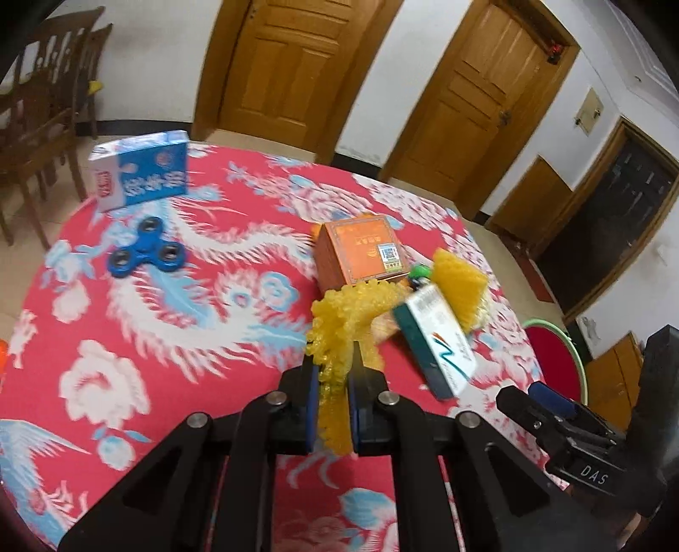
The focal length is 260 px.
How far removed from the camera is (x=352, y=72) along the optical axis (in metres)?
1.169

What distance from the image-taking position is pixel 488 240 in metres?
1.949

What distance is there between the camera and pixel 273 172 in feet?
1.065

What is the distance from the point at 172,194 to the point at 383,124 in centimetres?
158.9

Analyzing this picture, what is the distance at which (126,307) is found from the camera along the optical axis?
0.477 feet

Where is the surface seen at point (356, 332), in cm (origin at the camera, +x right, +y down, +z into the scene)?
(0.9, 2.2, 11.3)

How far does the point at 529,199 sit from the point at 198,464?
2653 millimetres

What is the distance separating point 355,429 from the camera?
0.069m

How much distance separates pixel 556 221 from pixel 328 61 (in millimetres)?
2509

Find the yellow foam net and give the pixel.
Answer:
[340,336]

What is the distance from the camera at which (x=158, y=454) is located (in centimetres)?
4.6

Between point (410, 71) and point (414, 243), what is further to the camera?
point (410, 71)

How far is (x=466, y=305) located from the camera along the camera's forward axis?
19.4 cm

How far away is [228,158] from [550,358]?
2.317ft

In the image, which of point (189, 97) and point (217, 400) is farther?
point (189, 97)

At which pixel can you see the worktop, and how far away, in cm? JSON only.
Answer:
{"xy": [178, 323], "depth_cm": 15.7}

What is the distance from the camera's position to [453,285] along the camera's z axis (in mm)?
196

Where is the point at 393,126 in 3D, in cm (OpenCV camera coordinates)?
(37.0, -100.1, 145.6)

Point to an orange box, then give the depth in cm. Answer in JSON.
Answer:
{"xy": [361, 255], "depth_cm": 16.7}

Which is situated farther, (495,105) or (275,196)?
(495,105)
